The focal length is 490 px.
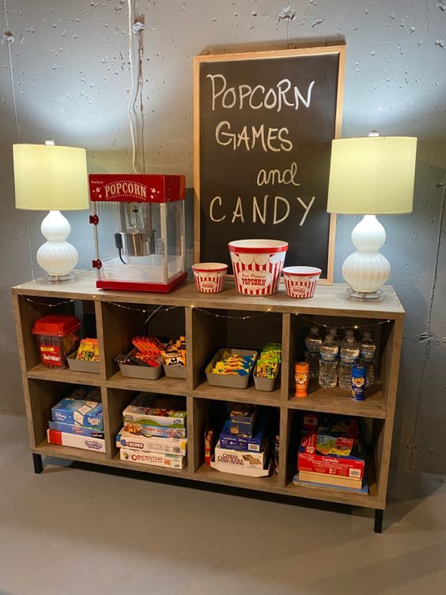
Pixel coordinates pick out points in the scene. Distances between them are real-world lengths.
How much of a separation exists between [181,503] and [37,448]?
0.69m

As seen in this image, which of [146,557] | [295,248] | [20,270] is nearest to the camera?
[146,557]

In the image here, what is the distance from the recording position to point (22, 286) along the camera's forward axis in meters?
1.98

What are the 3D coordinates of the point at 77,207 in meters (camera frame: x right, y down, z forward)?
(-0.59, -0.37, 1.99)

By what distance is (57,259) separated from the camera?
2.01m

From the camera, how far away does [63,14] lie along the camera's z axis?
2.06 meters

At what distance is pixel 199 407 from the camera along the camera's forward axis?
1950 millimetres

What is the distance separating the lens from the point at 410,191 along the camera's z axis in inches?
63.9

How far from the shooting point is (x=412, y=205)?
1780 millimetres

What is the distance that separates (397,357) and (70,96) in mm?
1738

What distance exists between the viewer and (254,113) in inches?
76.4

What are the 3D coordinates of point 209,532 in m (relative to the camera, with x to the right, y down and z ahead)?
(-0.05, 0.86, 1.79)

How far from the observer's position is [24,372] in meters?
2.06

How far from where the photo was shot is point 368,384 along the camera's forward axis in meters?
1.89

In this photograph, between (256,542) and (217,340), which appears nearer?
(256,542)

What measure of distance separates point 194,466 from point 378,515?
27.9 inches

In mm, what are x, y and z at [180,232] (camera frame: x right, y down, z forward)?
(-177, -273, 2037)

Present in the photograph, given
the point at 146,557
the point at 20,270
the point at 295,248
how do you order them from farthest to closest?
the point at 20,270
the point at 295,248
the point at 146,557

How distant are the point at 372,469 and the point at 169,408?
2.81ft

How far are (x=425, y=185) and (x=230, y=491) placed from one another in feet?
4.73

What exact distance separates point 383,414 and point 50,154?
61.8 inches

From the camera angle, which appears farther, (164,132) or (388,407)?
(164,132)

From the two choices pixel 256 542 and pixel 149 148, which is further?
pixel 149 148
